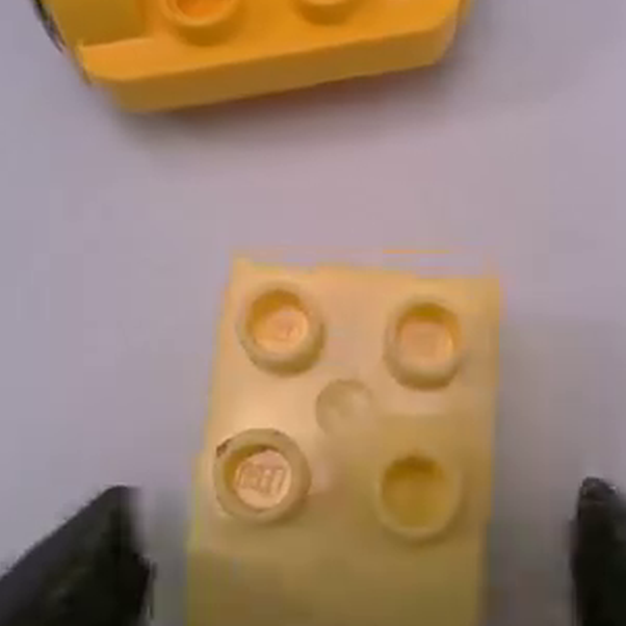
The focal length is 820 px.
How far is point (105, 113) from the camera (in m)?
0.125
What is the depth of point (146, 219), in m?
0.119
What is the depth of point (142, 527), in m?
0.106
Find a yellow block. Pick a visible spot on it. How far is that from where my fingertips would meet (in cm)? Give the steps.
Where the fingertips would meet: at (357, 529), depth ≈ 9.5 cm
Yellow block: at (342, 496), depth ≈ 8.6 cm
Ahead = object depth - fingertip depth = 8.6 - 9.5 = -0.9 cm
Right of the fingertips ≈ -0.2 cm
Down from the fingertips ≈ -0.7 cm
Distance = sqrt(ahead^2 + right^2 + down^2) = sqrt((-0.9)^2 + (-0.2)^2 + (-0.7)^2) = 1.2 cm
